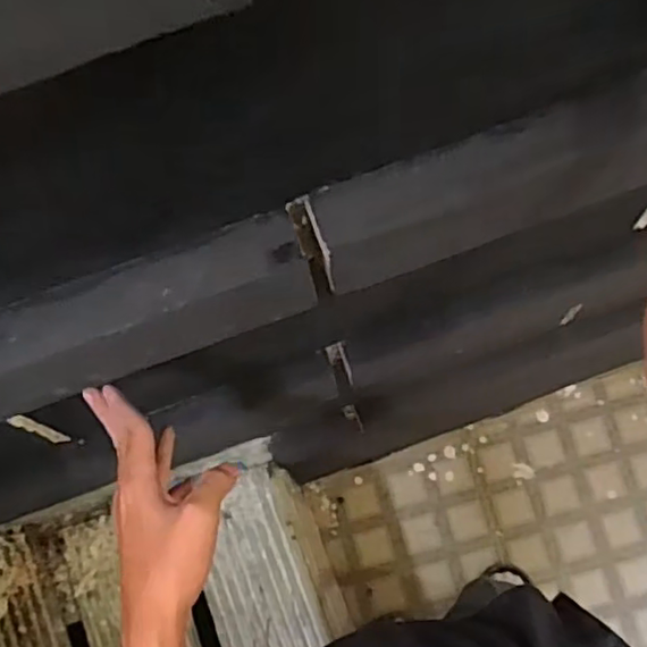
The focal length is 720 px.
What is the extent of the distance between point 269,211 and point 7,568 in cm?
69.9

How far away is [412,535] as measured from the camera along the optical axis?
1421 mm

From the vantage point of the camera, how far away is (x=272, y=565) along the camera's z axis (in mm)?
917

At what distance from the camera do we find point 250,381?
707 millimetres

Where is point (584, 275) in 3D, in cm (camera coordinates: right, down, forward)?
(26.9, -4.1, 75.4)

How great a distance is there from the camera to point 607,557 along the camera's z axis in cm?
137.5

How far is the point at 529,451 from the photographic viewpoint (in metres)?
1.466

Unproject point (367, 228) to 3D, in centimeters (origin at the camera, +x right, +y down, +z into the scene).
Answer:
(2.9, -5.6, 48.7)

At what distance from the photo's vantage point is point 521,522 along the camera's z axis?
141.0cm

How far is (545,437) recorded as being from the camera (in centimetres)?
146.7

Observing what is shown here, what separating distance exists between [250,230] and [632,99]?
0.249 metres

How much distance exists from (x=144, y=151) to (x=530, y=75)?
231mm

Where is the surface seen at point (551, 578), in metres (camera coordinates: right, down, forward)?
(0.462, 0.521, 1.368)

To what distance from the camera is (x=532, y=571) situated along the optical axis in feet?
4.521

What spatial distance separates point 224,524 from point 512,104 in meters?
0.667

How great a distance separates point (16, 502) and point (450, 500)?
3.127 feet

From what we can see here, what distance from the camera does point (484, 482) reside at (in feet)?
4.751
